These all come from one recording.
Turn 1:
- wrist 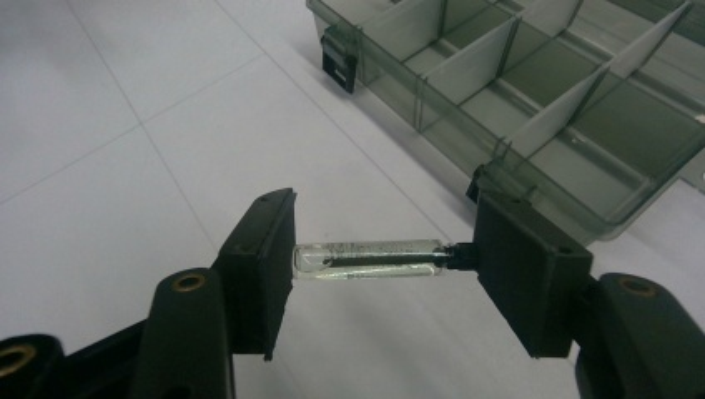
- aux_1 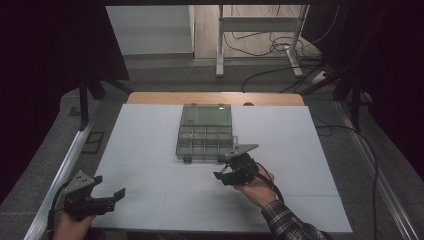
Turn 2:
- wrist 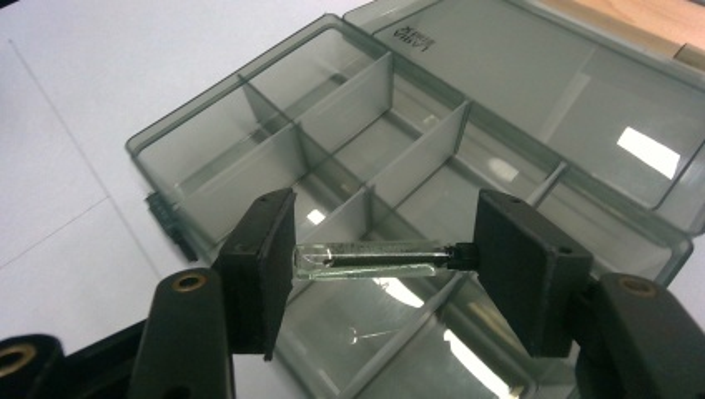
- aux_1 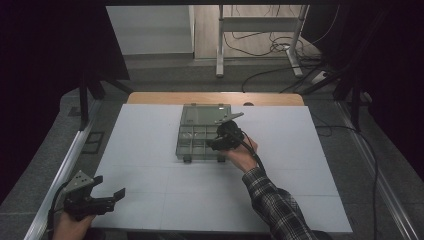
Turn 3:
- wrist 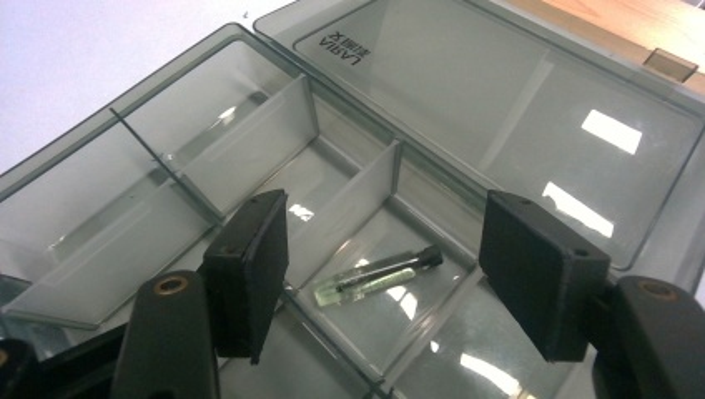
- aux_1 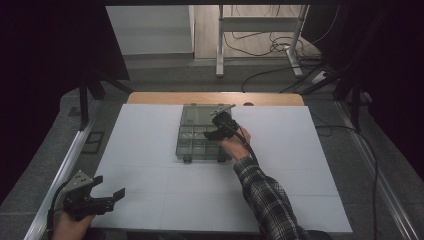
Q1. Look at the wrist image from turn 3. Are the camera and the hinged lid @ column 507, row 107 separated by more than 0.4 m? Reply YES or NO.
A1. NO.

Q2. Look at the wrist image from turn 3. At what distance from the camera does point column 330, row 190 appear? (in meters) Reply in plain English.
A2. Roughly 0.166 m from the viewpoint.

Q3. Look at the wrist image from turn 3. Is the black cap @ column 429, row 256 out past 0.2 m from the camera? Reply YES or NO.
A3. NO.

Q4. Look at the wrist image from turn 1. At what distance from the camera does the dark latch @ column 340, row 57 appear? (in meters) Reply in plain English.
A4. It's about 0.200 m away.

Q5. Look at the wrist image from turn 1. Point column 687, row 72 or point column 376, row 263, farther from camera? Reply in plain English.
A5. Point column 687, row 72 lies farther out.

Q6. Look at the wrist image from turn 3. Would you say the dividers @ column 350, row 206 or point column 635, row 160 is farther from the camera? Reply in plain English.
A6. It would be point column 635, row 160.

